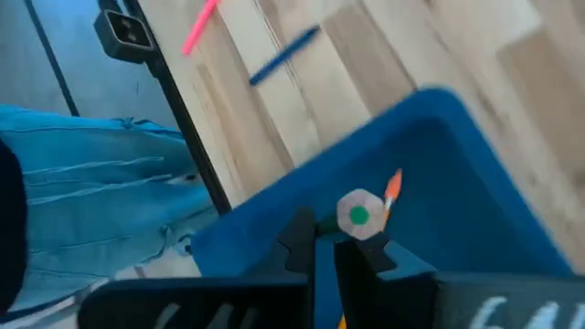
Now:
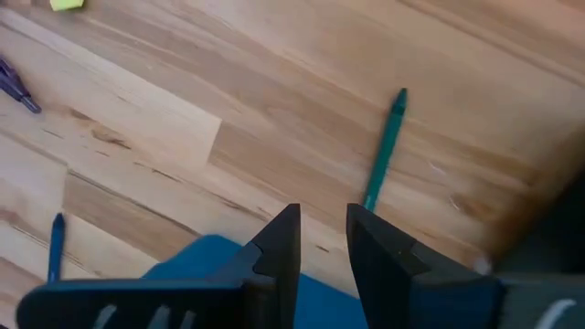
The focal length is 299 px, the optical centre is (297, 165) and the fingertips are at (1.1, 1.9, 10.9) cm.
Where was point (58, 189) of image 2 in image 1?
[333, 4]
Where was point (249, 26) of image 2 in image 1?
out of view
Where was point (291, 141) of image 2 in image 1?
out of view
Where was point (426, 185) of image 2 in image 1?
out of view
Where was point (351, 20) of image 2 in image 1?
out of view
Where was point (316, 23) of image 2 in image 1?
out of view
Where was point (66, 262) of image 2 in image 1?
[281, 67]
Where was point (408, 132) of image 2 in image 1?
out of view
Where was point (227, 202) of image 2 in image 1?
[480, 94]
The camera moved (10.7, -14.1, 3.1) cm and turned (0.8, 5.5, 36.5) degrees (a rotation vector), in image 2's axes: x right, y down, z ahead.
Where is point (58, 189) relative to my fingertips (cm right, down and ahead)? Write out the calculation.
Same point in image 1: (333, 4)
Lens distortion: small
Corrected for the turn = (333, 4) rotated by (-0.8, -5.5, -36.5) degrees = (204, 27)
Shift in y = 27 − 189 = -162 px
Pixels from centre = 27 − 165 = -138 px
Depth = (focal length × move down − pixels from centre × move ahead) / shift = (299 × (-14.1) − (-138) × 3.1) / (-162) = (-4215.9 − (-427.8)) / (-162) = -3788.1 / (-162) = 23.4 cm
Right of the camera ≈ -19.1 cm
Down from the camera ≈ 1.9 cm
From the fingertips = (right, down, depth) − fingertips = (-19.1, 1.9, 23.4) − (1.1, 1.9, 10.9) = (-20.2, 0.0, 12.5) cm
Between the fingers? no
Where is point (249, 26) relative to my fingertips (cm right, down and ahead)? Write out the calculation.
Same point in image 1: out of view, so can't triangulate
Depth by eye ≈ 16.5 cm
Right of the camera = (x − centre x) × depth / focal length = (249 − 297) × 16.5 / 299 = -2.6 cm
Down from the camera = (y − centre y) × depth / focal length = (26 − 165) × 16.5 / 299 = -7.7 cm
From the fingertips = (right, down, depth) − fingertips = (-2.6, -7.7, 16.5) − (1.1, 1.9, 10.9) = (-3.7, -9.6, 5.6) cm
Between the fingers? no
